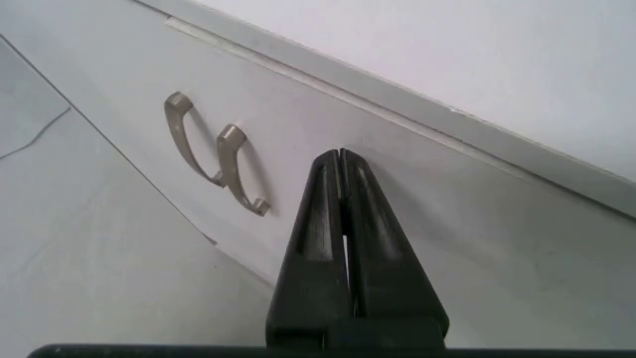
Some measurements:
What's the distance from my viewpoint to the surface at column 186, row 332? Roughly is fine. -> Looks like 0.83 m.
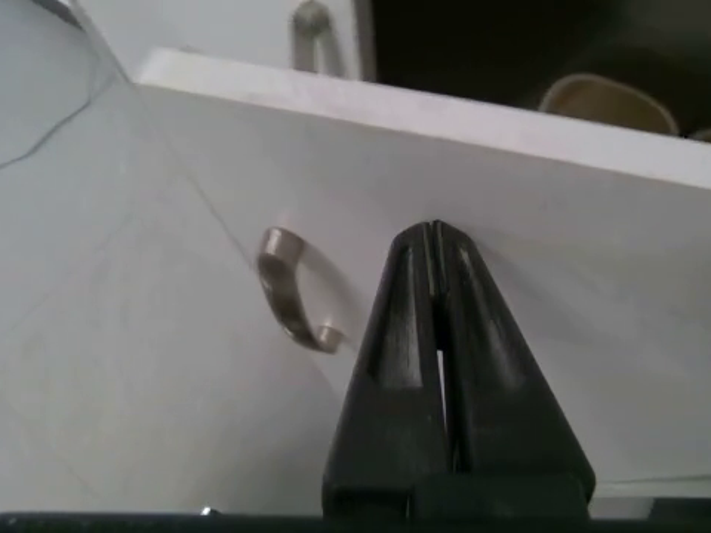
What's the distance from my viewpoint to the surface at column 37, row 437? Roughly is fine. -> Looks like 0.94 m.
